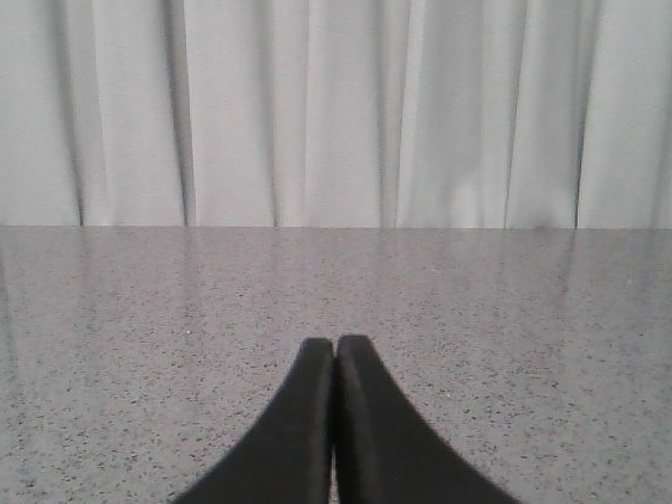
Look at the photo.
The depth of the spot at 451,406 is 0.37 m.
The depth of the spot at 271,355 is 0.43 m.
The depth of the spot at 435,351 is 0.44 m.
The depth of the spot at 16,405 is 0.37 m.
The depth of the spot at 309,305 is 0.52 m.
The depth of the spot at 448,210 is 0.77 m.
